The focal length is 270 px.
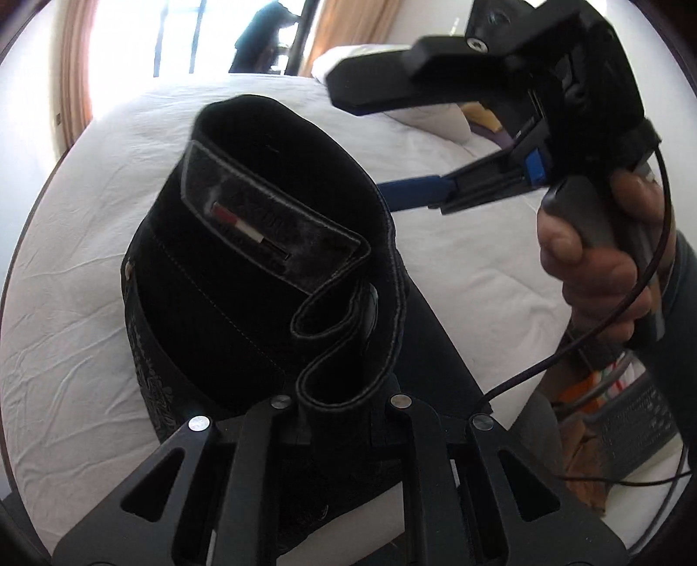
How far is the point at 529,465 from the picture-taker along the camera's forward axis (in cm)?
4.6

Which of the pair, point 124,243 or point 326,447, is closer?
point 326,447

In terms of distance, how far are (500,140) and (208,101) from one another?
145.7 cm

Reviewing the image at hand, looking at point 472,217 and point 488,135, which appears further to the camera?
point 488,135

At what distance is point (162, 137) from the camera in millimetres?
419

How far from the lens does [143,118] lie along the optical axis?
0.473m

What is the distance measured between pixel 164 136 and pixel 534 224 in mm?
1104

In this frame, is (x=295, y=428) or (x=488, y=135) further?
(x=488, y=135)

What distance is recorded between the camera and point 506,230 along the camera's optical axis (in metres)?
0.594

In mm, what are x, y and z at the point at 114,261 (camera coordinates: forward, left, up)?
(219, 259, 25)

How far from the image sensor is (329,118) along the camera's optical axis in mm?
768

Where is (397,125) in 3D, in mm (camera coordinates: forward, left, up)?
(977, -223, 663)

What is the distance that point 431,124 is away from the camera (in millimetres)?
1024

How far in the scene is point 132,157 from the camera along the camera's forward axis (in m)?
0.346

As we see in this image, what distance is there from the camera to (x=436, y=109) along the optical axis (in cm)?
96.2

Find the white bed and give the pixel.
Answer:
(87, 304)

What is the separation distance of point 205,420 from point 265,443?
24 millimetres

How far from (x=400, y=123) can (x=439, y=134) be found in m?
0.193
